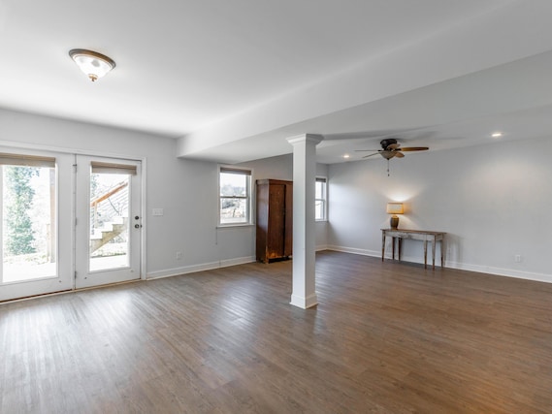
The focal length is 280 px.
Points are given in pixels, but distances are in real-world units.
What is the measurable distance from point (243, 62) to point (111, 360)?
9.49 feet

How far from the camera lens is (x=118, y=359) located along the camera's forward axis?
97.8 inches

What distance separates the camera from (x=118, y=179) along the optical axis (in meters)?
4.85

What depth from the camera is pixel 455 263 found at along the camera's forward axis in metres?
5.83

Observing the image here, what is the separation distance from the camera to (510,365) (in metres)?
2.35

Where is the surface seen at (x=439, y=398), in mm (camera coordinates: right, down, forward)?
(1162, 1354, 1961)

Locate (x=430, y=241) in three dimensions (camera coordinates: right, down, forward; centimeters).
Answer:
(344, 78, 617)

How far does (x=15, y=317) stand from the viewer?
3.38 m

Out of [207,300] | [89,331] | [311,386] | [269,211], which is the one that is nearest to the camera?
[311,386]

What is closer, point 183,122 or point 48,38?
point 48,38

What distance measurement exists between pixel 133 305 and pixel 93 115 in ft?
9.07

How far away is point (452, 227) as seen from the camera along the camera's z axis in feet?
19.4

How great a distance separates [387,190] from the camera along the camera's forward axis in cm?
696

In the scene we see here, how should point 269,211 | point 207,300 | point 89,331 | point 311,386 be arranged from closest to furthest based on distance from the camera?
point 311,386 < point 89,331 < point 207,300 < point 269,211

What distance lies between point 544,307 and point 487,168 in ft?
9.37

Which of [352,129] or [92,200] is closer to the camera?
[352,129]

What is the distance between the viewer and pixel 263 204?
254 inches

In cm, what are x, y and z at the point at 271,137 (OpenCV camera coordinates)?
(-6, -95, 379)

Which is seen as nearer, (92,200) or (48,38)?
(48,38)

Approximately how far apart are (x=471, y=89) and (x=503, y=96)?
0.29 m

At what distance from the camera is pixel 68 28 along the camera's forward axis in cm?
204

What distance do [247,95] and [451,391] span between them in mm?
3367

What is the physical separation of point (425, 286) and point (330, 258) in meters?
2.62
